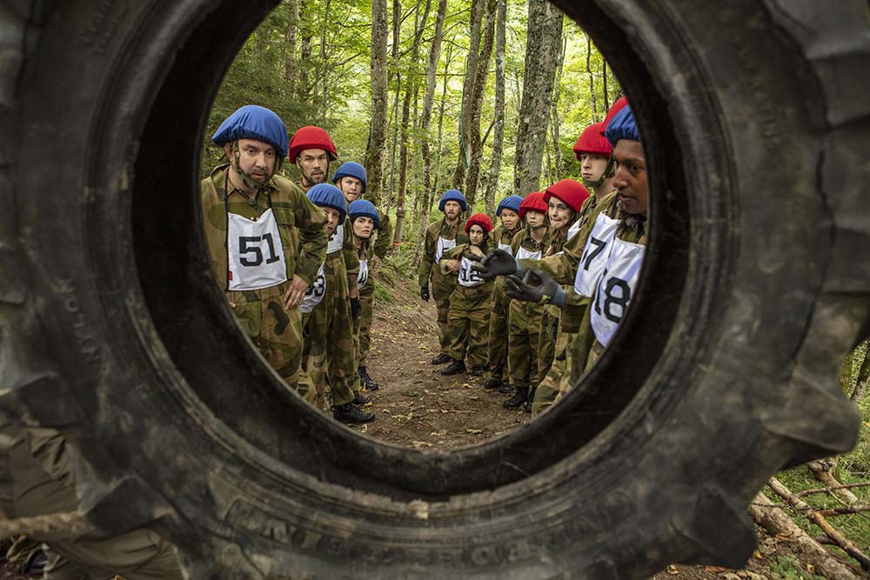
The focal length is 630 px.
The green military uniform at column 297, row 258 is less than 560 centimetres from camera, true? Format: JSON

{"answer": true}

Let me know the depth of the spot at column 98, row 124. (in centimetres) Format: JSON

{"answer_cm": 104.3}

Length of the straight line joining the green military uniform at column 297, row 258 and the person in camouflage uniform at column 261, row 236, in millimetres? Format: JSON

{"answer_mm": 289}

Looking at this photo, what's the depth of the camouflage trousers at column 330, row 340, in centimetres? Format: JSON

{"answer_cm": 356.1}

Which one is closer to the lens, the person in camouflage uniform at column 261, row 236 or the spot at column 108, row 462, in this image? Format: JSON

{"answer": "spot at column 108, row 462"}

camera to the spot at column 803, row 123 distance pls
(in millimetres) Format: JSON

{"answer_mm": 986}

